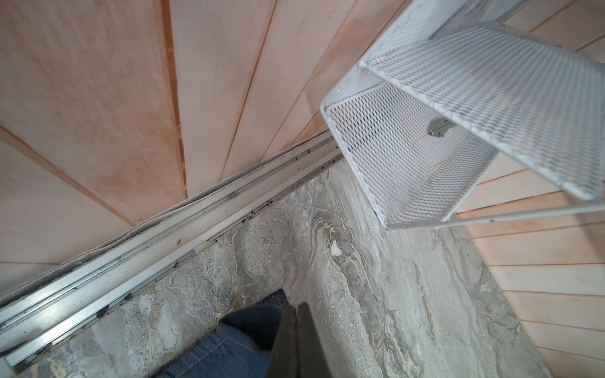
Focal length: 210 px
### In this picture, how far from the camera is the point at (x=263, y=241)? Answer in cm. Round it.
27 centimetres

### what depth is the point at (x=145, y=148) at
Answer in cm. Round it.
14 centimetres

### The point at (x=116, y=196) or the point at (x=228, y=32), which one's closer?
the point at (x=228, y=32)

